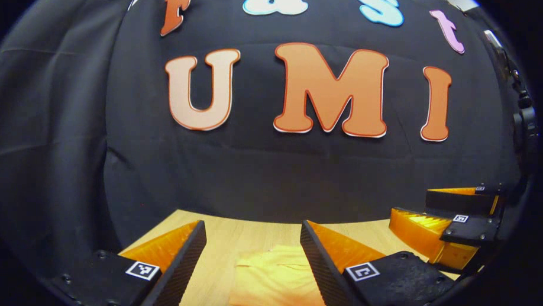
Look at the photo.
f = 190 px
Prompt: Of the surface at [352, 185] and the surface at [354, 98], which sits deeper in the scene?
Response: Looking at the surface at [352, 185] and the surface at [354, 98], the one further back is the surface at [352, 185].

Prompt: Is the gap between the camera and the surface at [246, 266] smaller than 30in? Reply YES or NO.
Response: YES

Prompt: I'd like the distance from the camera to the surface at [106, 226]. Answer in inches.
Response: The surface at [106, 226] lies at roughly 20.9in from the camera.

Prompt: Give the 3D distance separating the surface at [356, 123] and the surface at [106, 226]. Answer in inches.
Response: In the real scene, the surface at [356, 123] and the surface at [106, 226] are separated by 43.4in, point to point.

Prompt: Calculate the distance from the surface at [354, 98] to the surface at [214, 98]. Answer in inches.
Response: The surface at [354, 98] and the surface at [214, 98] sit about 18.2in from each other.

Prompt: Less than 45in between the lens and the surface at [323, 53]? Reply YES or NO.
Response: YES

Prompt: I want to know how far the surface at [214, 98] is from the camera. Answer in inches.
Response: In this image, the depth of the surface at [214, 98] is roughly 23.3in.

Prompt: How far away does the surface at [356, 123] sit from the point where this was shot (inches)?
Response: The picture puts the surface at [356, 123] at a depth of 22.1in.

